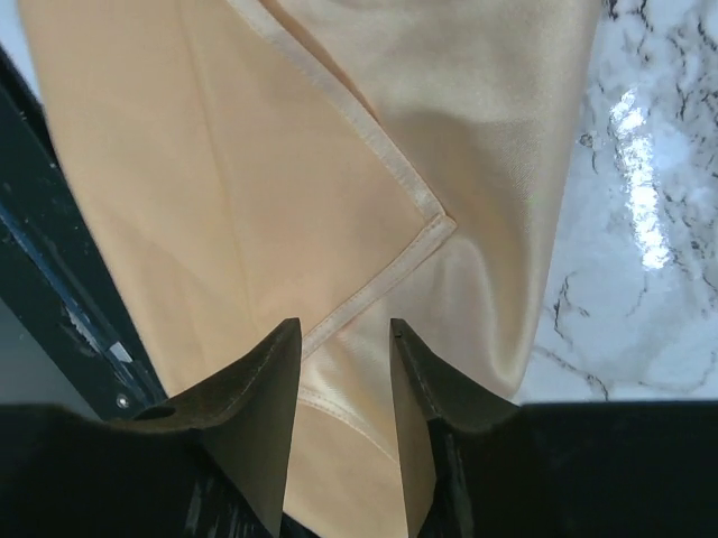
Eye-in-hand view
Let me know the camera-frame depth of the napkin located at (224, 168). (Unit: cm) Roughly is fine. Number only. 19
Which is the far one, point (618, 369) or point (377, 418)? point (377, 418)
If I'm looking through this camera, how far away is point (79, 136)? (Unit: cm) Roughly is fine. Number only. 19
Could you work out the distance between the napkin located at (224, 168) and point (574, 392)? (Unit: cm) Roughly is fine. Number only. 18
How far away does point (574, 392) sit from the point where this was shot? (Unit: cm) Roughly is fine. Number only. 19
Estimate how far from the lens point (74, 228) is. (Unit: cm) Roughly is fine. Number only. 24
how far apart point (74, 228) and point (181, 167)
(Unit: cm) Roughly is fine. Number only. 10
